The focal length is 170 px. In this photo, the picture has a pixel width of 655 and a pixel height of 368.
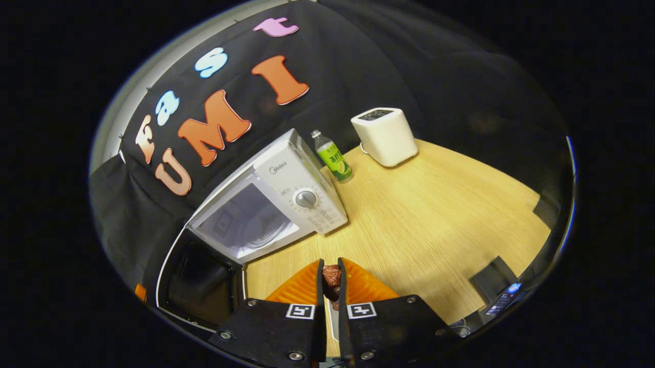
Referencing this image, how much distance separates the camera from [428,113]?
663 mm

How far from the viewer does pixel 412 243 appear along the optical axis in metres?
0.260

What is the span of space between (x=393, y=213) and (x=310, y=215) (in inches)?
7.31

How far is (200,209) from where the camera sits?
31.7 cm

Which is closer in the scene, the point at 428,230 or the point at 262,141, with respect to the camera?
the point at 428,230

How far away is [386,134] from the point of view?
0.391 m

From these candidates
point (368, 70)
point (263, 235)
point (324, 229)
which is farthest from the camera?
point (368, 70)

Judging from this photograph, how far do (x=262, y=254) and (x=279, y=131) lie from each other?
602 mm

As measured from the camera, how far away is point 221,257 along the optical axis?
415mm

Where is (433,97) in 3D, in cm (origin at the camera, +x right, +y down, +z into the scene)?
(51.2, -50.2, 55.8)

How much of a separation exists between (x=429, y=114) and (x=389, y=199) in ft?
2.210

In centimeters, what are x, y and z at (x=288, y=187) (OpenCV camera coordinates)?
(-7.5, -0.2, 30.5)

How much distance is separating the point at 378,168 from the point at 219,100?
822mm

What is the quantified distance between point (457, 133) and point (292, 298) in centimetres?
91.6

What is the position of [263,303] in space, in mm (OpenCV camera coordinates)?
(-36, 72, 63)

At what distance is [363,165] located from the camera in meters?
0.576

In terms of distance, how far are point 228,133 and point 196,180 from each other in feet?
1.312

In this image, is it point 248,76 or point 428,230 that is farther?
point 248,76

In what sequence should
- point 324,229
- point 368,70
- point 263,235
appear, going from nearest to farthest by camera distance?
point 324,229, point 263,235, point 368,70

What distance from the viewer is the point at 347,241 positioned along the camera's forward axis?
13.93 inches

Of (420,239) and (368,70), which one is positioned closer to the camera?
(420,239)

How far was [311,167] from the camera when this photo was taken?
33.9 centimetres

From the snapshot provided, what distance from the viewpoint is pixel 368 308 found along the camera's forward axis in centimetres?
6.1
